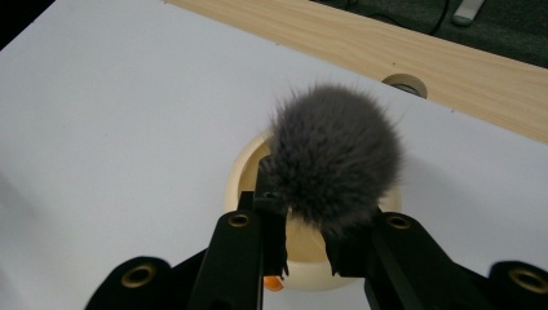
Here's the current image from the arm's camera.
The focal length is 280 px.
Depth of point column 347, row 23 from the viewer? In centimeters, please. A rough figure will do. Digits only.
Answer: 35
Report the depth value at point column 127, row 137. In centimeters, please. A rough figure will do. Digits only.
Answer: 32
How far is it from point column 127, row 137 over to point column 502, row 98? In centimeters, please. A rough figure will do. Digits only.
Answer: 40
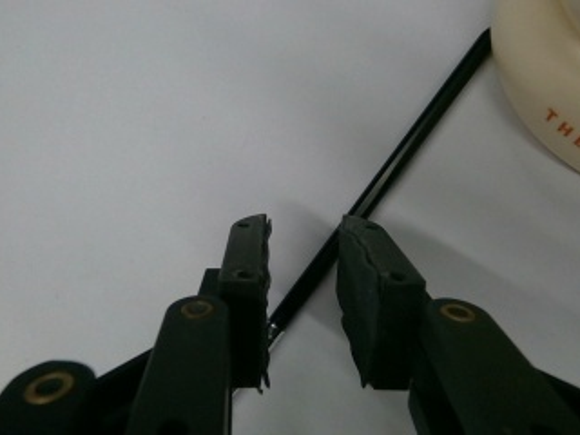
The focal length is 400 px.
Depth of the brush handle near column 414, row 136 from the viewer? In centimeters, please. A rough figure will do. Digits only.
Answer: 12
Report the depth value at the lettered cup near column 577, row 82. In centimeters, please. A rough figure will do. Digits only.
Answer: 9
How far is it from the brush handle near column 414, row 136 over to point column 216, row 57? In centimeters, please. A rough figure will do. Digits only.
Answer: 8
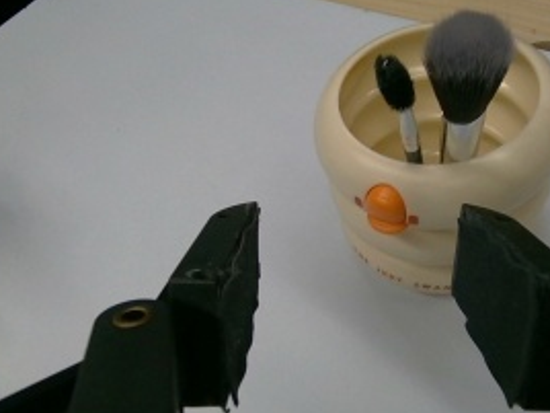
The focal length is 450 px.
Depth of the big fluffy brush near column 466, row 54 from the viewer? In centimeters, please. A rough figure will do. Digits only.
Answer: 11
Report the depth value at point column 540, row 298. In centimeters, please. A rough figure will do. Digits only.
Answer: 7
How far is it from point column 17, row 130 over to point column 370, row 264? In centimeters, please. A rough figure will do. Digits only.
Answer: 36
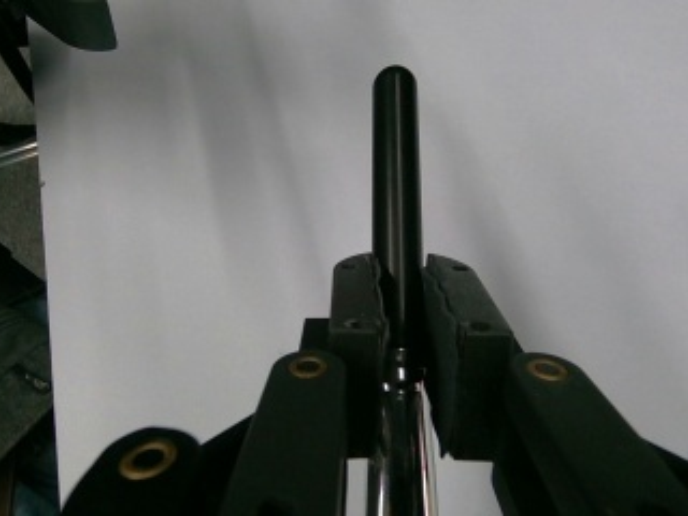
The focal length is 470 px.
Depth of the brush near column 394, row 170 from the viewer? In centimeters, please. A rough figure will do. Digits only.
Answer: 9
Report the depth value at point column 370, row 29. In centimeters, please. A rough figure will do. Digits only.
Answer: 25
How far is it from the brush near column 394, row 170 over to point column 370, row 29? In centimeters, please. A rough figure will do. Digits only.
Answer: 19
